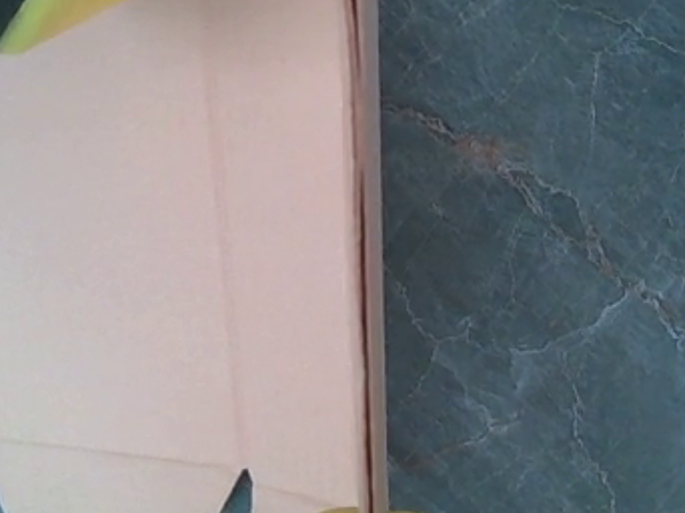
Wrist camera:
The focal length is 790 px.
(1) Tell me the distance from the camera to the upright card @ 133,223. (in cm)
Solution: 22.7cm.
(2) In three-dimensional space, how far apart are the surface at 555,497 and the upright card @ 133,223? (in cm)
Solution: 15.4cm.
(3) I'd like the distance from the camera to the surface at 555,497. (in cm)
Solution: 24.4cm.
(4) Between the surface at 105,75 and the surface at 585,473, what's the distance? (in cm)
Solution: 18.5cm.
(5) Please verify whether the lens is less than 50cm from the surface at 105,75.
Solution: Yes.
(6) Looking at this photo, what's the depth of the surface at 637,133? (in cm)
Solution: 22.7cm.
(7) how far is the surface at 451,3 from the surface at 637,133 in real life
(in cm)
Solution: 6.7cm.
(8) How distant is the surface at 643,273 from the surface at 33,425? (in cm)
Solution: 19.8cm.
